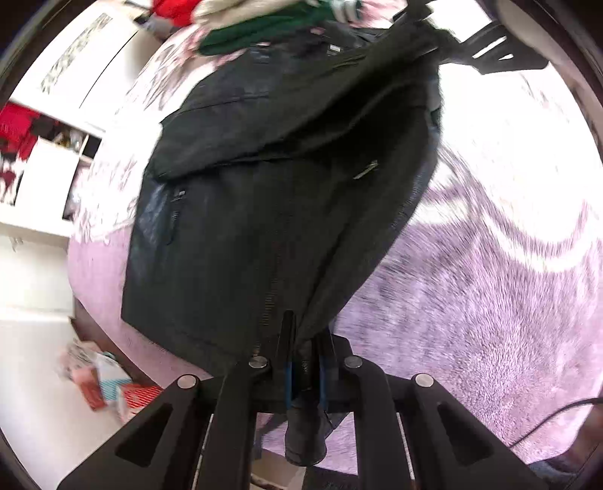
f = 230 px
Query: Depth-wise, the point at [171, 85] or the point at [243, 275]: which comes first?
Result: The point at [243, 275]
Query: Report the depth value at the point at [226, 357]. Give it in inches. Round it.
Result: 8 inches
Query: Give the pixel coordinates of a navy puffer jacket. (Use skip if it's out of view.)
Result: skip
Query: Distance of the black leather jacket at pixel [263, 196] from the lens (inches)? Round it. (Use skip if it's out of view.)
Result: 8 inches
